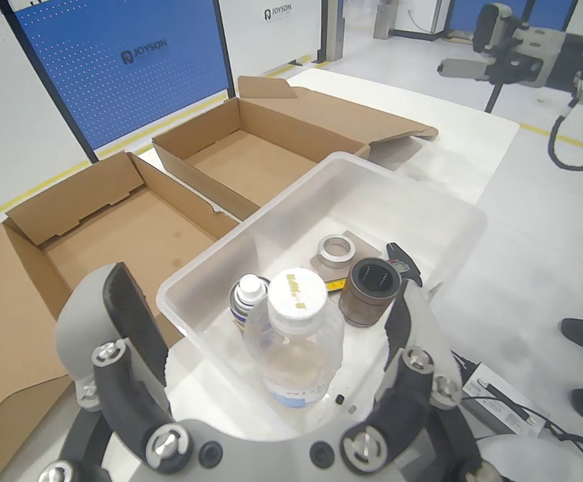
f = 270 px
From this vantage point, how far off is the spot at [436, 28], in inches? around 149.7 inches
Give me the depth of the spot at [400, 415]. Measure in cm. around 6.8 centimetres
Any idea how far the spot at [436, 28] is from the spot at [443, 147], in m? around 4.509 metres
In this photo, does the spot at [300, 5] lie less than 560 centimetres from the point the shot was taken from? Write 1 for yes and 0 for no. 1
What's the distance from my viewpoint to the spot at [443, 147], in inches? around 22.3 inches
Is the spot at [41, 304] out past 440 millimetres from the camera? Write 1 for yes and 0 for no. 0
